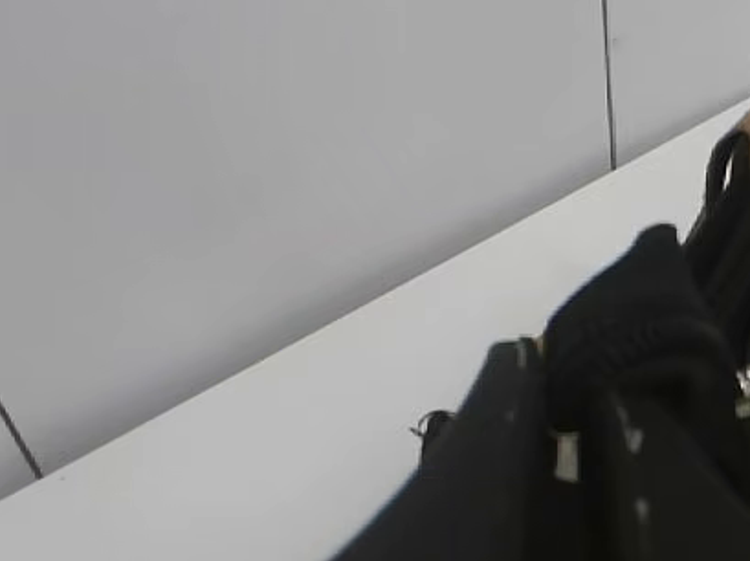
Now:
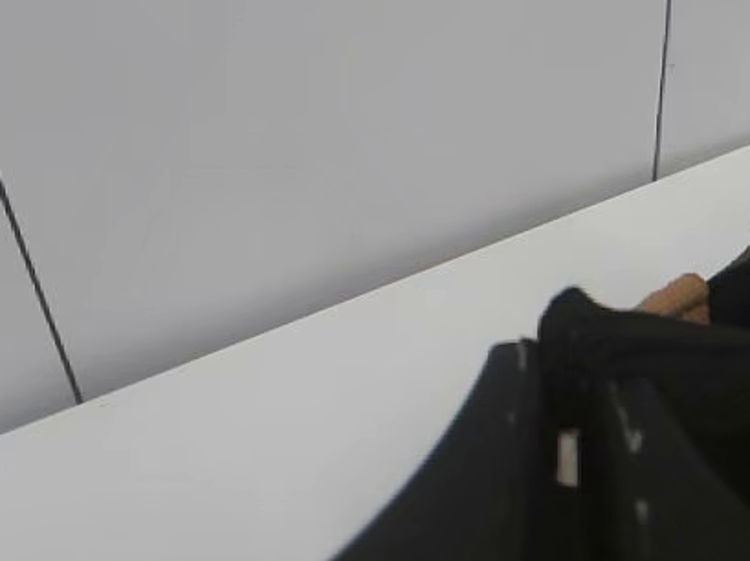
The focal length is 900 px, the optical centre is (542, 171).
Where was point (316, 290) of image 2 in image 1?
[278, 327]
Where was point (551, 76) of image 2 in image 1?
[494, 75]
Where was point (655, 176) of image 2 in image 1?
[614, 165]
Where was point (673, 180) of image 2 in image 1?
[633, 167]
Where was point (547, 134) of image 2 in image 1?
[498, 136]
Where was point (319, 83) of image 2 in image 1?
[251, 112]
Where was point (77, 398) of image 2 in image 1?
[37, 474]
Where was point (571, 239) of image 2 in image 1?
[536, 239]
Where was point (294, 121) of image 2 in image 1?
[229, 155]
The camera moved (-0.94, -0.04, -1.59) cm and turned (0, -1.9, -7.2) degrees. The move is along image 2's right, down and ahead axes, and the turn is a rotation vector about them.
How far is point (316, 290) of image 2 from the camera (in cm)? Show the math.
Same point in image 1: (278, 327)
Lens distortion: small
With the camera's turn undone = (278, 327) rotated by (0, 1.9, 7.2) degrees = (293, 293)
Shift in x = 293 - 316 = -23 px
Pixels from centre = 293 - 542 = -249 px
Depth = (focal length * move right - pixels from centre * move ahead) / shift = (900 * (-0.94) - (-249) * (-1.59)) / (-23) = (-846 - 395.91) / (-23) = -1241.91 / (-23) = 54.0 cm
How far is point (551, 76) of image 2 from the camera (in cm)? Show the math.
Same point in image 1: (494, 75)
Lens distortion: small
With the camera's turn undone = (494, 75) rotated by (0, 1.9, 7.2) degrees = (536, 72)
Shift in x = 536 - 551 = -15 px
Pixels from centre = 536 - 542 = -6 px
Depth = (focal length * move right - pixels from centre * move ahead) / shift = (900 * (-0.94) - (-6) * (-1.59)) / (-15) = (-846 - 9.54) / (-15) = -855.54 / (-15) = 57.0 cm
